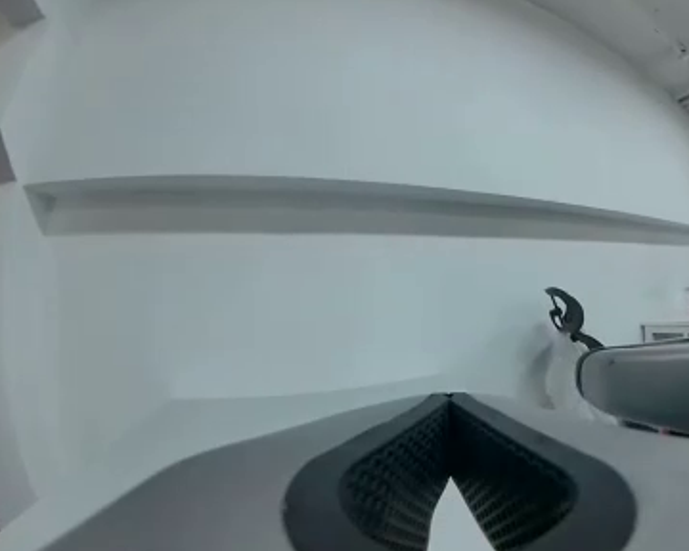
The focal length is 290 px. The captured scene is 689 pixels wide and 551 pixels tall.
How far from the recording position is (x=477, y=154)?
1.007m

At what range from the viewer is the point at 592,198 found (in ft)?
3.459

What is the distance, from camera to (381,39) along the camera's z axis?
3.330 ft

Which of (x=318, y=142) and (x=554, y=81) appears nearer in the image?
(x=318, y=142)

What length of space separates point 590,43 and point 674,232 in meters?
1.679

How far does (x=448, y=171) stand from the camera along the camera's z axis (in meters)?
0.987

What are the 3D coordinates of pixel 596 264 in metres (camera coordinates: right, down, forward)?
(1.332, -0.040, 1.159)

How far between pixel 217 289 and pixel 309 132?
1.992 ft

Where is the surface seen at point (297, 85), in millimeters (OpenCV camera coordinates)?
(-207, -673, 963)

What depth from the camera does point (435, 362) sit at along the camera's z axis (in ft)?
3.450

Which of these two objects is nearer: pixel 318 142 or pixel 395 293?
pixel 318 142

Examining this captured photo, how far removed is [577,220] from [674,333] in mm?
952

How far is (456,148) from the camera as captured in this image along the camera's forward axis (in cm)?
99.9

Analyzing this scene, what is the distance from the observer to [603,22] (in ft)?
3.449

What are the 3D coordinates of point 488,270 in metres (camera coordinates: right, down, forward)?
(0.597, -0.015, 1.104)

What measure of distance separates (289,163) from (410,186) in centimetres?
41.4

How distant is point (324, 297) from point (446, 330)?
1.571 feet

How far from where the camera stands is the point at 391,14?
3.390 ft

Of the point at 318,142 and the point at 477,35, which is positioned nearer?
the point at 318,142

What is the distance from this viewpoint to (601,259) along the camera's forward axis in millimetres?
1168

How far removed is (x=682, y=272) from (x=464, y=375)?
7.103 ft
